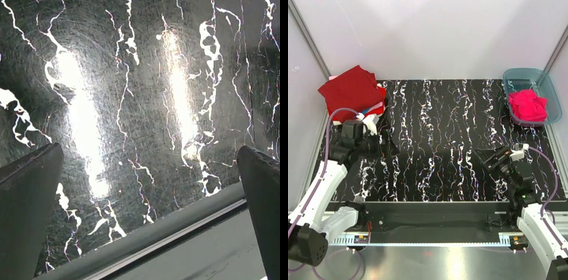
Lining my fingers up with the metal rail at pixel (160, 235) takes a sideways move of 1.0 centimeters right.
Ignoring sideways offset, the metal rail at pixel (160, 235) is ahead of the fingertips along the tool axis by 3.8 centimeters.
